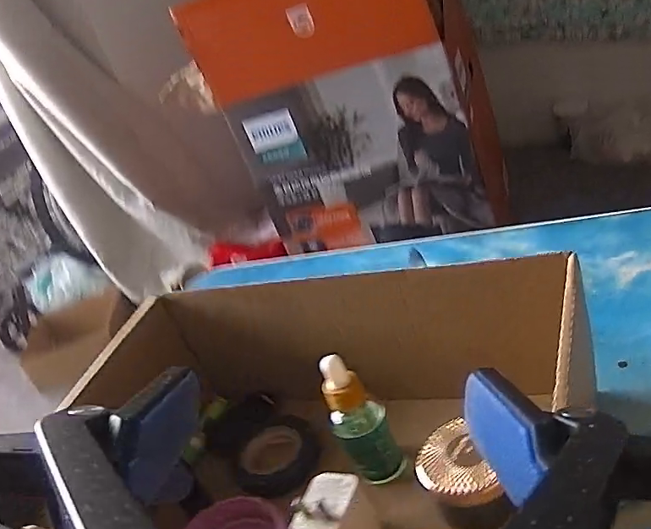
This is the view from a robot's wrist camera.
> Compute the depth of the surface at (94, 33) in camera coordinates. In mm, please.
It's 1360mm away.
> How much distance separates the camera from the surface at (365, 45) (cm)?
The depth is 105.5cm.
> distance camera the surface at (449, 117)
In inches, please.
It's roughly 43.5in from the lens.
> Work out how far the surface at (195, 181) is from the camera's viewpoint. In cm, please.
The camera is 159.7cm from the surface at (195, 181).
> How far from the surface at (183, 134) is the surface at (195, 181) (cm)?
Best guess: 12.4cm.
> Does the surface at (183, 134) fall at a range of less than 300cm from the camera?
yes
